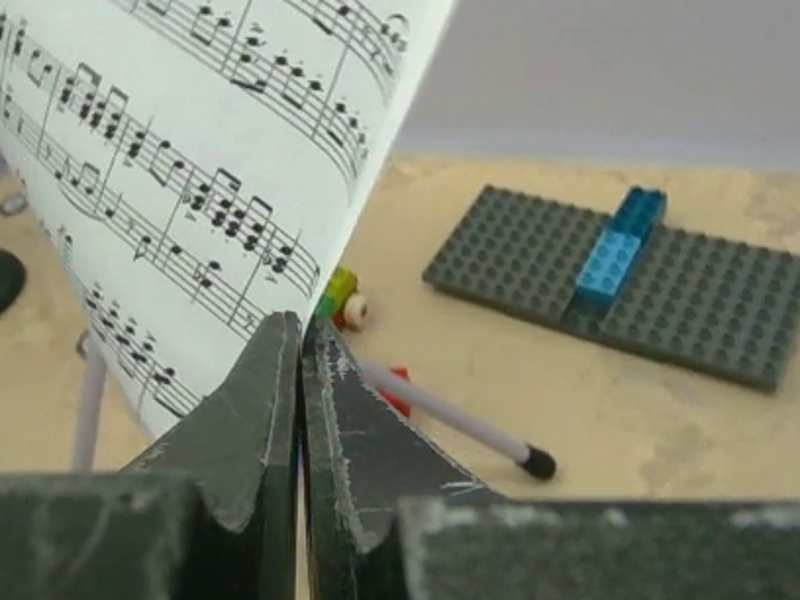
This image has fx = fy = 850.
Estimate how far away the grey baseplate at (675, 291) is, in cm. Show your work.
Actual size ~ 28.5 cm
Edge pixels: (455, 227), (798, 327)
Size in the image = sqrt((798 - 455)**2 + (327 - 227)**2) = 357 px
Distance = focal length * actual size / size in the image = 850 * 28.5 / 357 = 67.9 cm
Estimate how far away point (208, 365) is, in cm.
15.9
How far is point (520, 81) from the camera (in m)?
0.840
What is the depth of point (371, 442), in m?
0.087
